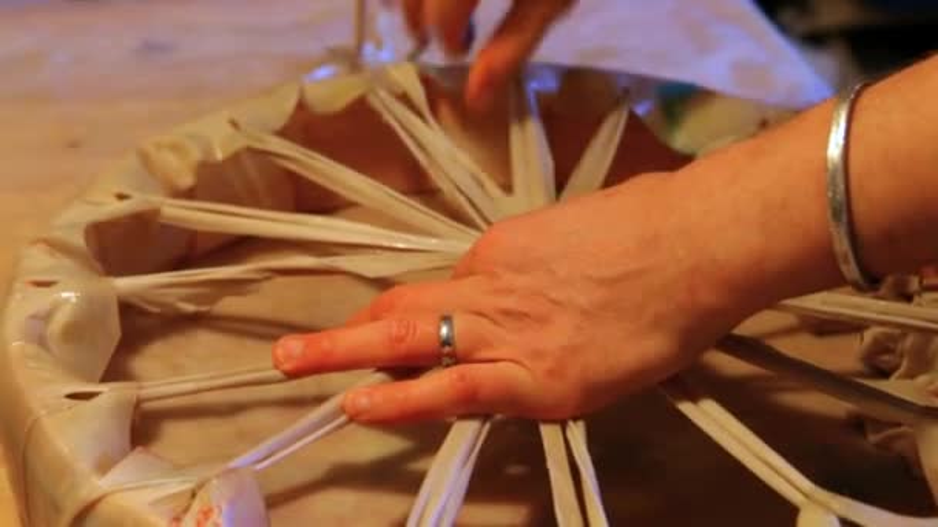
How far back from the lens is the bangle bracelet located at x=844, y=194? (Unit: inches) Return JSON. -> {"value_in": 23.5}
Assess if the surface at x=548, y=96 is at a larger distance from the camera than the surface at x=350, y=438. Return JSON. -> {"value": true}
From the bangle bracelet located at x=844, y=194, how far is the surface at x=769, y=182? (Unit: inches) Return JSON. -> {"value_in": 1.2}
